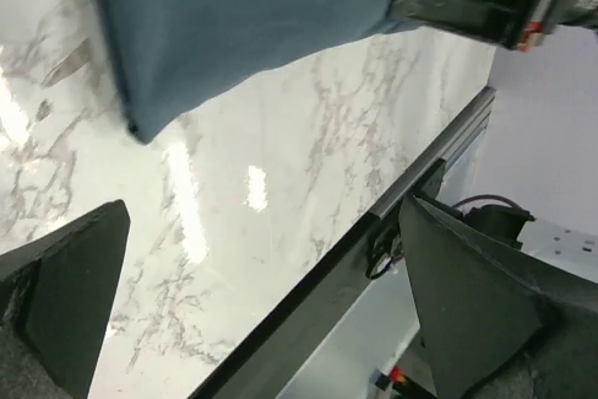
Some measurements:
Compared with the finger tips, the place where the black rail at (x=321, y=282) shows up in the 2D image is lower.
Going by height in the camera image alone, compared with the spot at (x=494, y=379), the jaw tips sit higher.
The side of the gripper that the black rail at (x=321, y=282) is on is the right.
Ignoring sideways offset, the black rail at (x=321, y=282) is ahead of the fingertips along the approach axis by 13.3 centimeters.
